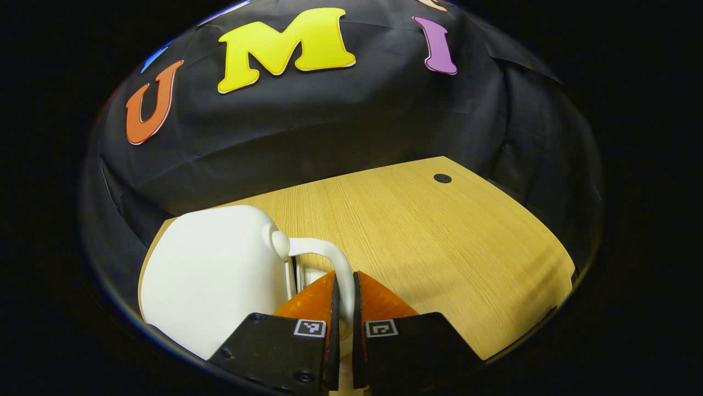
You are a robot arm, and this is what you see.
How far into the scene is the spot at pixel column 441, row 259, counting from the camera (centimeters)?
around 26.3 centimeters

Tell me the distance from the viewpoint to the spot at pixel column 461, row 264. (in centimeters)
around 24.7 centimeters

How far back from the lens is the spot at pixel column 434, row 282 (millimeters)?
around 231 millimeters

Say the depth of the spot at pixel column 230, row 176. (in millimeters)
around 396 millimeters

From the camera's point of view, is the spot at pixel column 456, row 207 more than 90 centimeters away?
no

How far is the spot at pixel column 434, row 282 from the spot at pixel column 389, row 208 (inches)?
around 8.2 inches

